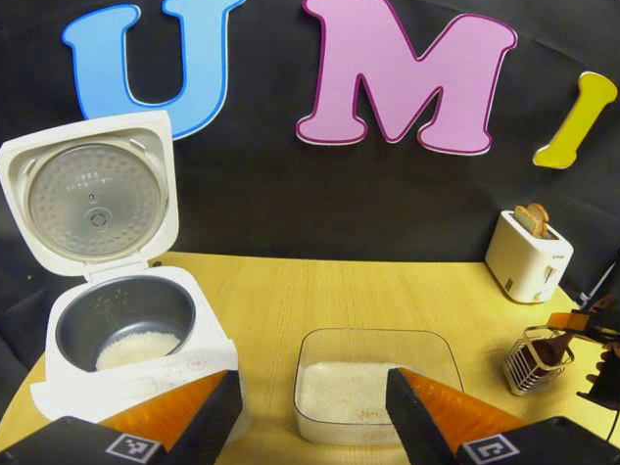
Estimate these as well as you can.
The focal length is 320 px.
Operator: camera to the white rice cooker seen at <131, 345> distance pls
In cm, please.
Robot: 41.4 centimetres
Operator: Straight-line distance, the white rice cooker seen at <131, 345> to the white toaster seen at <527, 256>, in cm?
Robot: 76.4 centimetres
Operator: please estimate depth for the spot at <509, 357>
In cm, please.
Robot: 41.5 centimetres
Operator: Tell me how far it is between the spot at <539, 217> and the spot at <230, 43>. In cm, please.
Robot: 71.4 centimetres
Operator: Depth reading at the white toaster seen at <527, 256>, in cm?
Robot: 54.0 centimetres
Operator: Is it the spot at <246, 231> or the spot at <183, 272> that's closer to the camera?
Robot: the spot at <183, 272>
